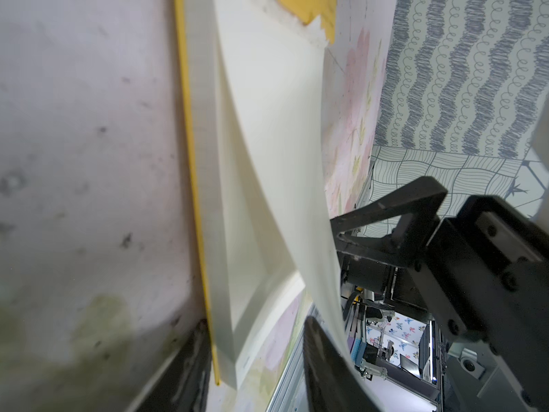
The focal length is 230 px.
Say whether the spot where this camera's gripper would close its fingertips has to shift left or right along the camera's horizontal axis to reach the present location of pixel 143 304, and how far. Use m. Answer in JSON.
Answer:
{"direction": "left", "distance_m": 0.031}

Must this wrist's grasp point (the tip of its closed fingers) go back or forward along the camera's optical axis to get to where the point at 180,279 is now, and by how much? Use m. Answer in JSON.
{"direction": "back", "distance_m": 0.019}

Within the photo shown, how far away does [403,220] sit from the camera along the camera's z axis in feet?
0.54

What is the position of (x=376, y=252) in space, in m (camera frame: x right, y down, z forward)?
(0.073, 0.032, 0.175)

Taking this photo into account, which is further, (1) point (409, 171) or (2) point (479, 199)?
(1) point (409, 171)

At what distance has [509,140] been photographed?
48.3 cm

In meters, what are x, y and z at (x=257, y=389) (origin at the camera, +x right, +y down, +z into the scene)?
(-0.013, 0.127, 0.173)

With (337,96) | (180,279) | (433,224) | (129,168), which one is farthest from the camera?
(337,96)

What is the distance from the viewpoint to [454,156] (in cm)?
53.5

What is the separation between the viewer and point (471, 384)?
71.2 centimetres

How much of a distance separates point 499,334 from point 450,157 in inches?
20.44

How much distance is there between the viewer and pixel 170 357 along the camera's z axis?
81 mm

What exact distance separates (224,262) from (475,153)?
2.055ft

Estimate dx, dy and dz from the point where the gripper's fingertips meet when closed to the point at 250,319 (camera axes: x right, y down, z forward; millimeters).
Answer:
(-4, 3, 17)

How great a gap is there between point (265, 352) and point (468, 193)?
1.974 feet

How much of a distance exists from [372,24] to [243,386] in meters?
0.35

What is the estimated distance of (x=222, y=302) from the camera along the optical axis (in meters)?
0.09

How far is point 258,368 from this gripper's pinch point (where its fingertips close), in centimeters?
9.0

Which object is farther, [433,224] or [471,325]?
[433,224]

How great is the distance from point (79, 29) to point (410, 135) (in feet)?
2.08

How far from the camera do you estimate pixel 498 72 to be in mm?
443

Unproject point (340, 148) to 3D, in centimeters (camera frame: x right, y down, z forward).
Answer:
(6.9, -5.7, 24.9)

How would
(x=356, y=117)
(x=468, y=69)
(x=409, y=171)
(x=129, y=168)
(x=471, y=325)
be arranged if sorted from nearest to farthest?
(x=129, y=168) < (x=471, y=325) < (x=356, y=117) < (x=468, y=69) < (x=409, y=171)

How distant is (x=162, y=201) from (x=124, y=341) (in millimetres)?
38

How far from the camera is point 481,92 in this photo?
0.47m

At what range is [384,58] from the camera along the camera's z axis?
1.313 ft

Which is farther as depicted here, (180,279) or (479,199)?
(479,199)
